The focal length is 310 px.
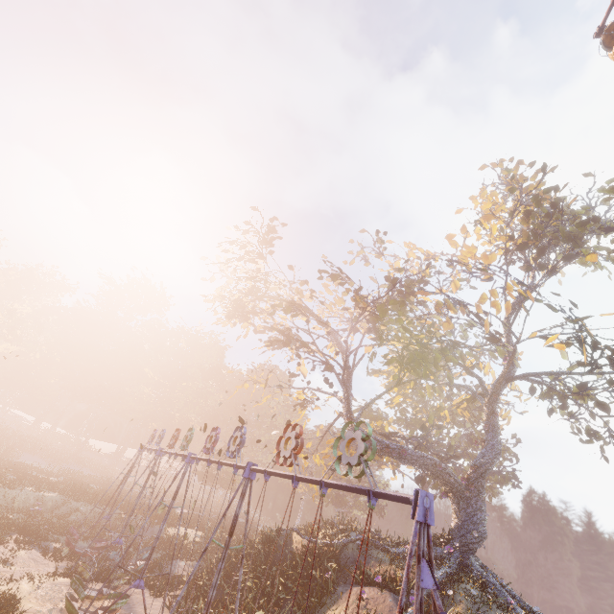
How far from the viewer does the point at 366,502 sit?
155ft

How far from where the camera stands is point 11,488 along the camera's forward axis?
23.0 meters

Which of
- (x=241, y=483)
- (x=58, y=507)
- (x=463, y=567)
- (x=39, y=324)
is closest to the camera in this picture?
(x=241, y=483)

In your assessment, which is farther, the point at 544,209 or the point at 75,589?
the point at 544,209

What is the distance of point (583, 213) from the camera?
78.1ft

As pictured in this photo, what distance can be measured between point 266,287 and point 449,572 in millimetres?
22156

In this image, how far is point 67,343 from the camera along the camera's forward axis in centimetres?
7094

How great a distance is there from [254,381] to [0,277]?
60326 mm

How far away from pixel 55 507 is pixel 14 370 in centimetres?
5389

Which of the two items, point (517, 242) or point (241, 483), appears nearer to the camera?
point (241, 483)

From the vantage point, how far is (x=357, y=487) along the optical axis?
5828mm

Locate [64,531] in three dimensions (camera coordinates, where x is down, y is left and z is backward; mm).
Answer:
(14662, 15855, -20094)

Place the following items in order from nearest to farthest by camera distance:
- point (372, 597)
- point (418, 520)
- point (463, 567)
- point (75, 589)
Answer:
point (418, 520), point (75, 589), point (372, 597), point (463, 567)

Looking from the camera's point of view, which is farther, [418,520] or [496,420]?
[496,420]

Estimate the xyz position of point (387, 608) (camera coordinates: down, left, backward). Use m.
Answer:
(12.33, -3.27, -12.55)

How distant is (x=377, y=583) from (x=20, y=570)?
1622 centimetres

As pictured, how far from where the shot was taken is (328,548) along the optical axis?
16188 millimetres

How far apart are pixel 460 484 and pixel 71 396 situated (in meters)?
70.3

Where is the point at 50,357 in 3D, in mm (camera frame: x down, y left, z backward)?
(11187, 57000, -68188)

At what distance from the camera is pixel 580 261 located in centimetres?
2411

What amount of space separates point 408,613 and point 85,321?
234 feet

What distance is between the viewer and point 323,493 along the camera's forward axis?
21.4 ft

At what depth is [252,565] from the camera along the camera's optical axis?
15977 millimetres
